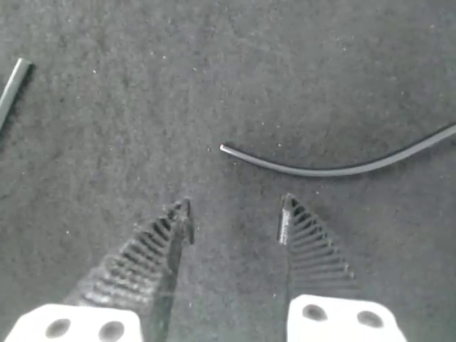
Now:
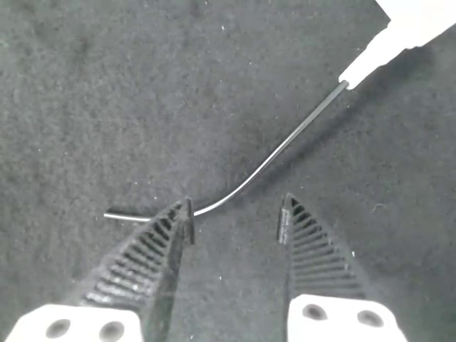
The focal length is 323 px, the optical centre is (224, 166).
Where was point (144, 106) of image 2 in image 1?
[298, 40]
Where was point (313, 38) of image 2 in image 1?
out of view
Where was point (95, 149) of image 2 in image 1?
[228, 73]
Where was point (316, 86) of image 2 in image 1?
out of view
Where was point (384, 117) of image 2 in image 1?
out of view
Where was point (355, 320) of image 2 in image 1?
on the gripper
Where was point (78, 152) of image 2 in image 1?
[207, 72]
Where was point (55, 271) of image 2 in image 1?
[148, 193]
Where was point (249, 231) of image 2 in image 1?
[371, 206]
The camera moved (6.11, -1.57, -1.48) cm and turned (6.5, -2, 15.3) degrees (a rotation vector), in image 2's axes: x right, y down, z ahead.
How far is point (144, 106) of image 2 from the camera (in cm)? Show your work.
In image 1: (298, 40)
Lens distortion: small
Without the rotation = (298, 40) rotated by (-6.5, 2, -15.3) degrees = (277, 64)
Parallax in x = 277 - 144 = 133 px
Pixels from centre = 277 - 224 = 53 px
Depth = (focal length × move right - pixels from centre × move ahead) / parallax = (323 × 6.11 - 53 × (-1.48)) / 133 = (1973.53 - (-78.44)) / 133 = 2051.97 / 133 = 15.4 cm
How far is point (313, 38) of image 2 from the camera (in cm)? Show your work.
In image 1: out of view, so can't triangulate
Depth ≈ 14.6 cm
